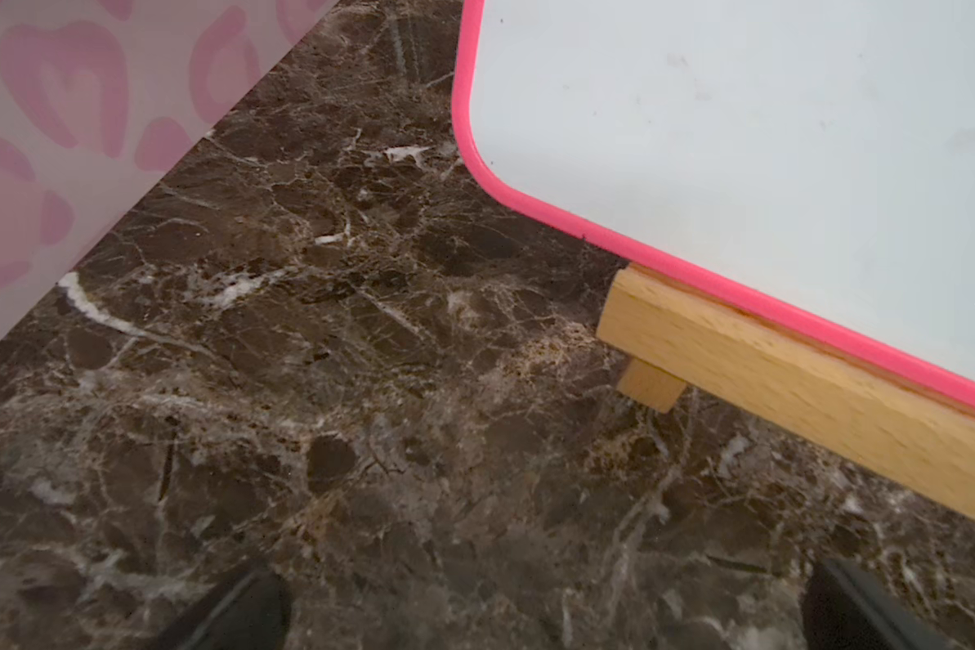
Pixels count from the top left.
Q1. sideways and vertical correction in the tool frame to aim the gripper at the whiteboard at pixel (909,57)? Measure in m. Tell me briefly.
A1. You'd move 0.077 meters right and 0.074 meters up.

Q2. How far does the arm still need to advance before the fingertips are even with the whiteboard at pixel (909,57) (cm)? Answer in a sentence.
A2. The along-axis distance from the fingertips to the whiteboard at pixel (909,57) works out to 6.1 centimeters.

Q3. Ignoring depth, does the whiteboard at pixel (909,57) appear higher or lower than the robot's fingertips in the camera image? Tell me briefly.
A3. In the camera image, the whiteboard at pixel (909,57) appears higher than the robot's fingertips.

